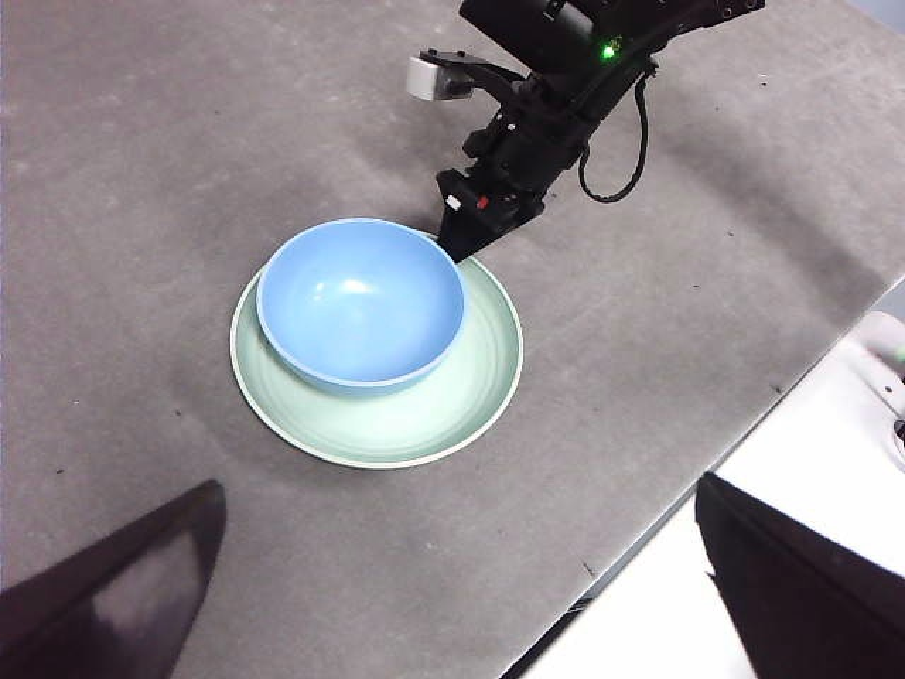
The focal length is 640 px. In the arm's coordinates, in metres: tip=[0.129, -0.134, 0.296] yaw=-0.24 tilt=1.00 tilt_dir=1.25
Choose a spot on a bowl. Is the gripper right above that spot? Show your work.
Bowl: pixel (361, 302)
Where the gripper would land: below the image
Offset right in the image ≈ -0.045 m
Offset up in the image ≈ 0.261 m
Image right, in the arm's axes = (cos(yaw), sin(yaw)) = (cos(-0.24), sin(-0.24)) = (0.971, -0.238)
Image up, in the arm's axes = (-sin(yaw), cos(yaw)) = (0.238, 0.971)
Move = offset right × image right + offset up × image up = -0.045 × (0.971, -0.238) + 0.261 × (0.238, 0.971) = (0.018, 0.264) m
Goal = tip + move = (0.129, -0.134) + (0.018, 0.264) = (0.147, 0.130) m
Distance to move = √(0.018² + 0.264²) = 0.265 m
Lined up (within 0.02 m)? 0.265 ≥ 0.02, so no
